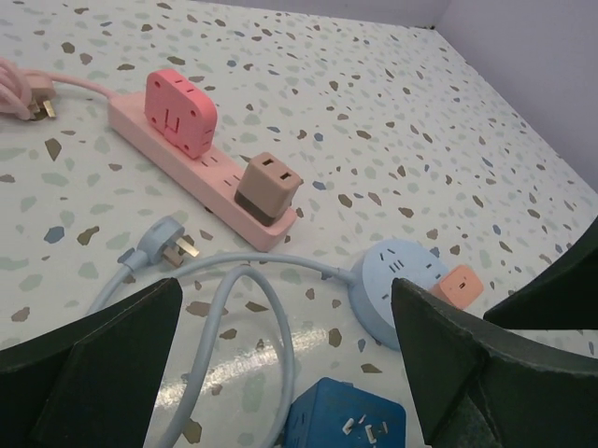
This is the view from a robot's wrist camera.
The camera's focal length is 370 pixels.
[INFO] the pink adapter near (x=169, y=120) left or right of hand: Left.
